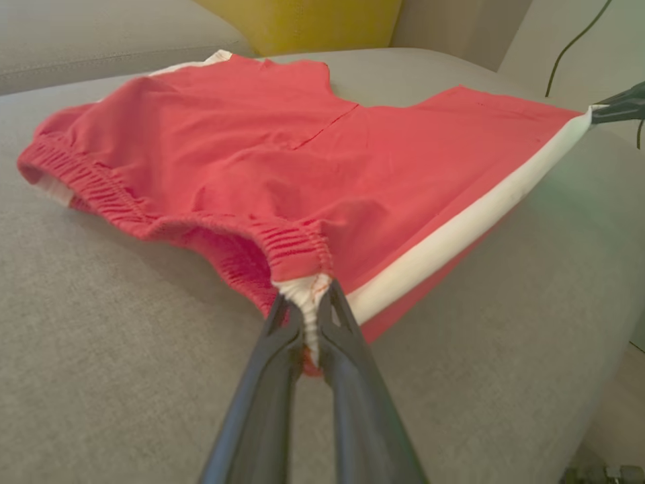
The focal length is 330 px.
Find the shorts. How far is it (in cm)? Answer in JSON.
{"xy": [295, 154], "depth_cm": 21.0}
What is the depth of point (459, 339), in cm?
18.2
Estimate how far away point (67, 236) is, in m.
0.172
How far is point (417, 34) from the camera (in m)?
0.716
